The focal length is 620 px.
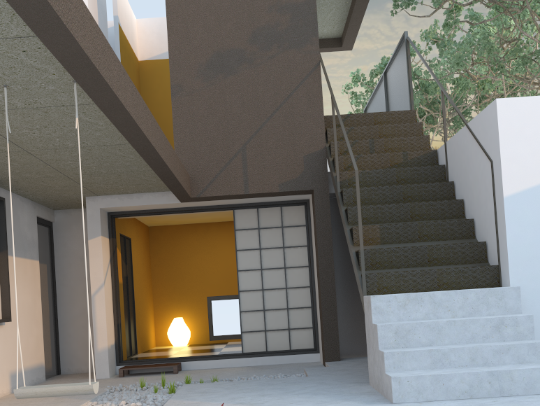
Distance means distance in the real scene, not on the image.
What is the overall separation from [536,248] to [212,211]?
14.7 feet

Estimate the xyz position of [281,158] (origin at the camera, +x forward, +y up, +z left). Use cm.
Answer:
(724, 50, -13)

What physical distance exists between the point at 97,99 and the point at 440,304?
2886mm

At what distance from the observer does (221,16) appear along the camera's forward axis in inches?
295

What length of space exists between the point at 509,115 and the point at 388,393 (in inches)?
97.5

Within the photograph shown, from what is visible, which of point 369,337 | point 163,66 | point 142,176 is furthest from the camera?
point 163,66

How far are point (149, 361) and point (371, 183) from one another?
351 cm

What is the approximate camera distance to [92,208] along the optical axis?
7.45 meters

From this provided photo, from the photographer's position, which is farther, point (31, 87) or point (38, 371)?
point (38, 371)

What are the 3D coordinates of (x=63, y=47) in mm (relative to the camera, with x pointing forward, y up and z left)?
(2968, 715, 961)

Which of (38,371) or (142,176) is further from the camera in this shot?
(38,371)

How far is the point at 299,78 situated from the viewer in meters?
7.38

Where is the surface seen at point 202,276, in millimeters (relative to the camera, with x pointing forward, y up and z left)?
(10472, -1245, 1160)

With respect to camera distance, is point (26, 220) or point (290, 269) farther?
point (290, 269)

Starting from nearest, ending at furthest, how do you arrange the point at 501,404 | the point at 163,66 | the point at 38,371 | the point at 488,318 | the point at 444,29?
the point at 501,404 → the point at 488,318 → the point at 38,371 → the point at 444,29 → the point at 163,66

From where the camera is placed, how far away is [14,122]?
447 cm

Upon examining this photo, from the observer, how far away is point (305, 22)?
7484mm

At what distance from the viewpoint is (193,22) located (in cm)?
748

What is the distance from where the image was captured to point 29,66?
3.53 m

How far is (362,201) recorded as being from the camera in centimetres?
619

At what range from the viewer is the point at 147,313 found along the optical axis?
9.82 metres

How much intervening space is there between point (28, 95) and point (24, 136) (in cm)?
96

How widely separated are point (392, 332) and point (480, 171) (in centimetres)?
184
